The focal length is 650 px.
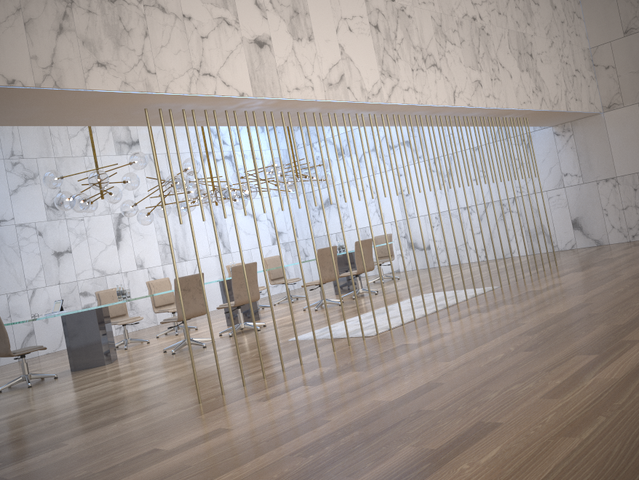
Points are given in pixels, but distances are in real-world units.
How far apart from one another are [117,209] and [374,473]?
11.6 metres

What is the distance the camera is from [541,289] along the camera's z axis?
26.7 feet

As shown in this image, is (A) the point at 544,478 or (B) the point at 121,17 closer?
(A) the point at 544,478

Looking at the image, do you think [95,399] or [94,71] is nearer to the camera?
[94,71]

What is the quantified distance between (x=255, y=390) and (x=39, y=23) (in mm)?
3232

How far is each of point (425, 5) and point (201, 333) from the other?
6004 mm

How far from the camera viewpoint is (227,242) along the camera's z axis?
613 inches

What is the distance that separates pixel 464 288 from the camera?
8.41 meters

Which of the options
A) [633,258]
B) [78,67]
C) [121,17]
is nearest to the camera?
[78,67]

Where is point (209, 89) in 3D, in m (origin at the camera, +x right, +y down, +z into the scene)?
(-0.93, -1.27, 5.42)

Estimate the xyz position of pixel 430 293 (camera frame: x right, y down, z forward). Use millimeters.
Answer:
(1696, 812, 9957)

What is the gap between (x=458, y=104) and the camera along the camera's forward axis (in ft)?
27.7

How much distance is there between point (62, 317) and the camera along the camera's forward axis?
8.79m

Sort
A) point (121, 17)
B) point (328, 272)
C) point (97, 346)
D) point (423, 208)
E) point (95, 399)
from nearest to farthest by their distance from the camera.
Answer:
point (121, 17)
point (95, 399)
point (97, 346)
point (328, 272)
point (423, 208)

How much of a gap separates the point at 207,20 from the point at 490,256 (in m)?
10.3

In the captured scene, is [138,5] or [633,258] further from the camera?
[633,258]

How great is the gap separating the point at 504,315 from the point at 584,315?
0.92 meters

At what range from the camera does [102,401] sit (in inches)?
242

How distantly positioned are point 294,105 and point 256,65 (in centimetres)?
72

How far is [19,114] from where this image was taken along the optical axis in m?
4.88

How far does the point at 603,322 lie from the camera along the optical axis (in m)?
5.47

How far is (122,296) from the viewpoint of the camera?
30.9 feet

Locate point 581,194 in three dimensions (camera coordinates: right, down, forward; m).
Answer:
(5.17, -0.89, 12.86)
